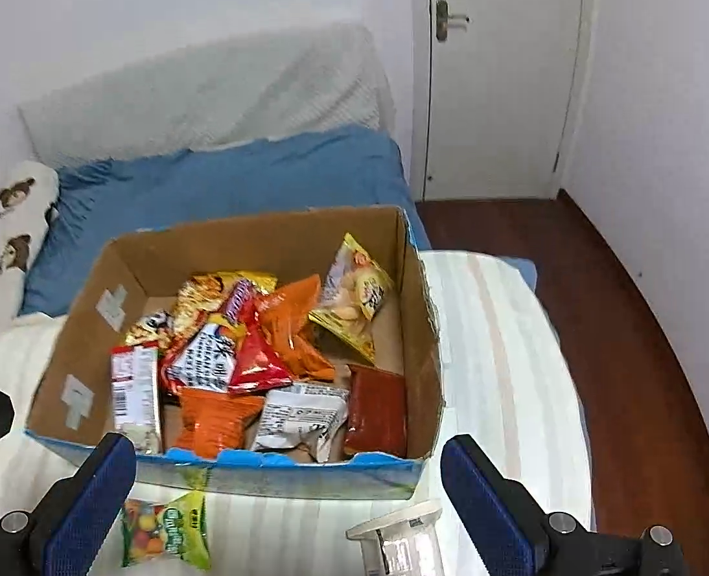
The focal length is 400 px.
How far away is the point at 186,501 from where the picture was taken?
320mm

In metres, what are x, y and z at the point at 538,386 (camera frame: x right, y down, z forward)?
(0.203, 0.100, 0.394)

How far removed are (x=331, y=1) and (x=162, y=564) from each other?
6.185 ft

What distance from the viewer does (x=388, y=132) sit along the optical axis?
1903mm

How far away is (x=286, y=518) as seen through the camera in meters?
0.32

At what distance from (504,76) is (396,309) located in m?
1.85

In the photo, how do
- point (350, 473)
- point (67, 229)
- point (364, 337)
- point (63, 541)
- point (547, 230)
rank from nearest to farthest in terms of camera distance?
point (63, 541) < point (350, 473) < point (364, 337) < point (67, 229) < point (547, 230)

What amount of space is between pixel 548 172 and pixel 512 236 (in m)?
0.60

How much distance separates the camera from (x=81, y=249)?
1.16m

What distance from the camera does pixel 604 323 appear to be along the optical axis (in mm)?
1640

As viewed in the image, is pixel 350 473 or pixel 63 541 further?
pixel 350 473

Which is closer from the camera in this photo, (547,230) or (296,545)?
(296,545)

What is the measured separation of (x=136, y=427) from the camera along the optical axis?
36.1 cm

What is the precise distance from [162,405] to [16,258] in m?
1.09

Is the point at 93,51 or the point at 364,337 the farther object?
the point at 93,51

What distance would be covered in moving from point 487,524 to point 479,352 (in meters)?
0.36

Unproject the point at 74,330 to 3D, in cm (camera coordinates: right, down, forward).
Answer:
(-30.7, 4.1, 36.3)

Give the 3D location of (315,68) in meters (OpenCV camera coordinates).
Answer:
(-0.131, -0.958, 1.557)

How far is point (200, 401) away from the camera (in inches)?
15.05

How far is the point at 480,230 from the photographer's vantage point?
6.791 feet

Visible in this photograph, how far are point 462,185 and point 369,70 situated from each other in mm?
931

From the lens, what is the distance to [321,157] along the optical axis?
5.104 feet

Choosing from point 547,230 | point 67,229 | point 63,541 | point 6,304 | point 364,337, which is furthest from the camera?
point 547,230
